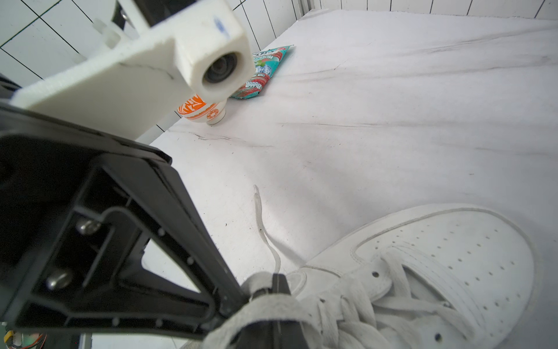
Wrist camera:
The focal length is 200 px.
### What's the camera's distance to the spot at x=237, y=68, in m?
Around 0.093 m.

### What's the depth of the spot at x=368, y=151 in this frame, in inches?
Around 9.7 in.

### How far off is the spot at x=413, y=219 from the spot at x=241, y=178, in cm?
Estimated: 22.7 cm.

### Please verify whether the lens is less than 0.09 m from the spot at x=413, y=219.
no

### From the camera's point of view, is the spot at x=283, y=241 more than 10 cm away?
yes

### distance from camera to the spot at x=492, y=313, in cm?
Roughly 10.3 cm from the viewpoint.

